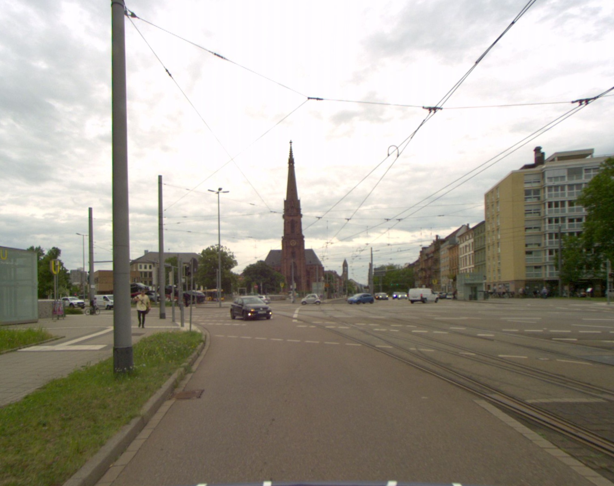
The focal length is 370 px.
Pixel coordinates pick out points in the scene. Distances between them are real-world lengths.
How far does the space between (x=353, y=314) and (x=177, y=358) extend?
17793mm

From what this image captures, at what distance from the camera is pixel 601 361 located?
817cm

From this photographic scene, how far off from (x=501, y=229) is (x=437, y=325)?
228 feet

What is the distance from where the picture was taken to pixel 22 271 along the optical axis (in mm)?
19015

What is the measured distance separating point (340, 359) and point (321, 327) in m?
7.80

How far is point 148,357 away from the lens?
7.78m

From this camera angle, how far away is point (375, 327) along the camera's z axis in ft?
50.7

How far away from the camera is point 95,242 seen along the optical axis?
3591cm

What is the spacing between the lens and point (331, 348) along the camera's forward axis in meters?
10.1

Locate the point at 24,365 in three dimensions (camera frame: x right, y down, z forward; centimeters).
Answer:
(-647, 274, 746)

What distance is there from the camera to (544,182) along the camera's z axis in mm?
71842

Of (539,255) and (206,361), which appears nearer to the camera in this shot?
(206,361)

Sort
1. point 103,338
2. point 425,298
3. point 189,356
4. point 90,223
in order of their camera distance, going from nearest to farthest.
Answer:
1. point 189,356
2. point 103,338
3. point 90,223
4. point 425,298

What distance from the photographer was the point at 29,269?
64.0ft

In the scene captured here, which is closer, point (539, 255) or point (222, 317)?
point (222, 317)

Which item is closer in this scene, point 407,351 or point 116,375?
point 116,375

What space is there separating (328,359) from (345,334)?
4.93 meters

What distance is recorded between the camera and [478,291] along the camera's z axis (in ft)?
193

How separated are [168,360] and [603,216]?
200 feet

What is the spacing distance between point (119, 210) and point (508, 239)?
79164 mm

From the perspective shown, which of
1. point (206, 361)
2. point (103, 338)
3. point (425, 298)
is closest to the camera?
point (206, 361)

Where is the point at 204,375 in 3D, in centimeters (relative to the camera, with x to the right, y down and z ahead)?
(-213, 270, 710)

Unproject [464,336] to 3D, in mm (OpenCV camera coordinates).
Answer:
(5106, 3156, 12516)
